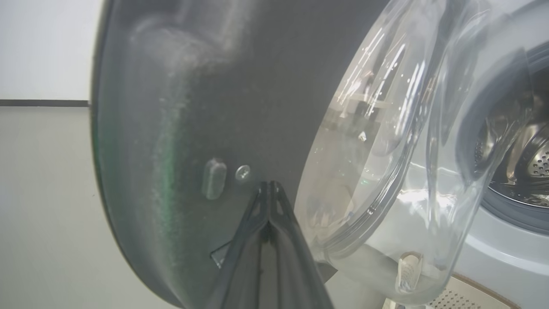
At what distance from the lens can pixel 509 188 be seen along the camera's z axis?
1.163ft

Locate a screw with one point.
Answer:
(243, 172)

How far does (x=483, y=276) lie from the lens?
0.408m

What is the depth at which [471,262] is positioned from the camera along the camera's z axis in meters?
0.415

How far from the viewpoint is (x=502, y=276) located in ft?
1.265

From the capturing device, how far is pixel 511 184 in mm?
354

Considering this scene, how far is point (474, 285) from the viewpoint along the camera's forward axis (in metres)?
0.415
